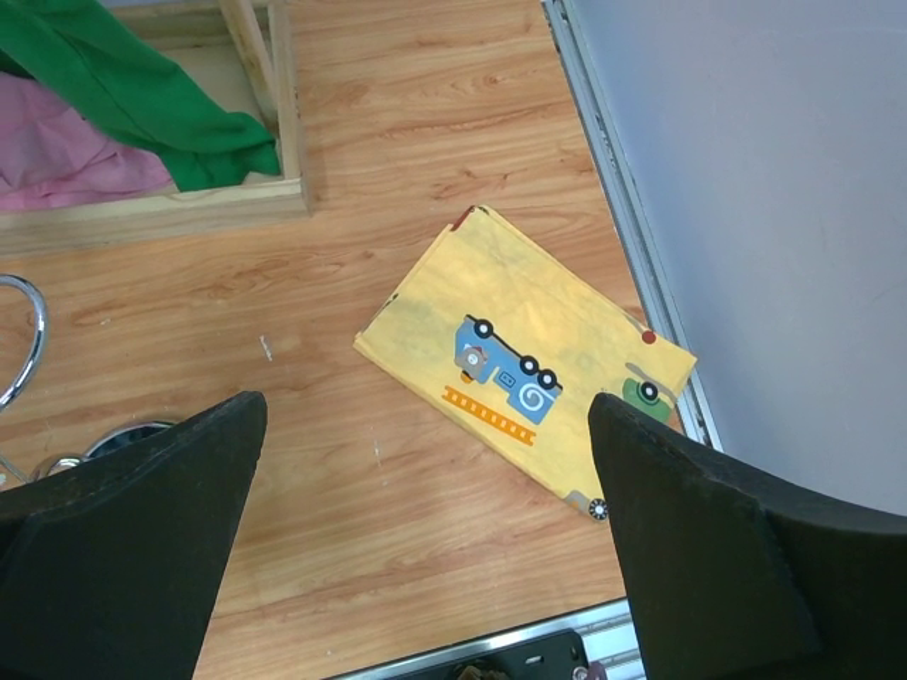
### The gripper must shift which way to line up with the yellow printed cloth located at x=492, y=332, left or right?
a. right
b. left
a.

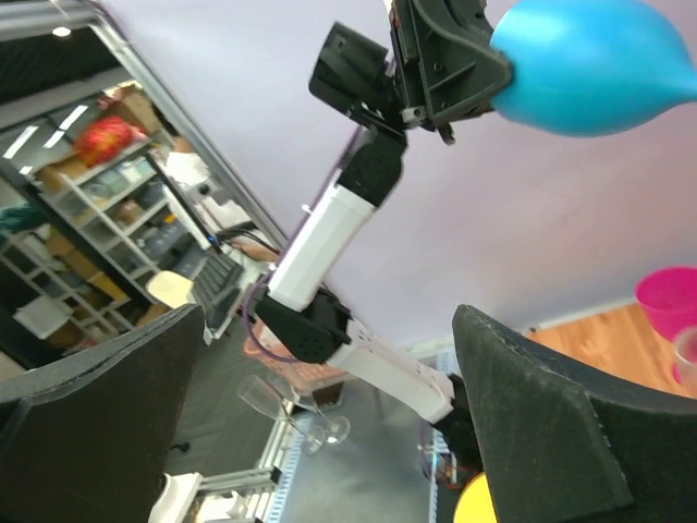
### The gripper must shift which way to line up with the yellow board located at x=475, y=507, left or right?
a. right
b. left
a.

